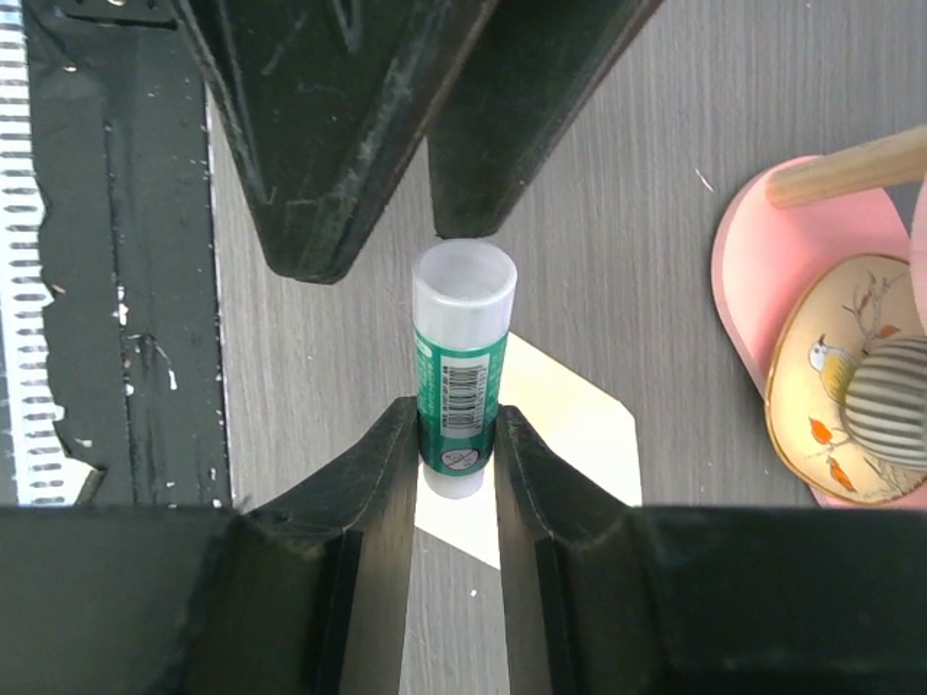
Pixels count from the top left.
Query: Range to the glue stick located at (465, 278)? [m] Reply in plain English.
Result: The range from the camera to the glue stick located at (465, 278) is 0.108 meters.
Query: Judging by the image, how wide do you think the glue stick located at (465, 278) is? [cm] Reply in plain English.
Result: The real width of the glue stick located at (465, 278) is roughly 1.8 centimeters.
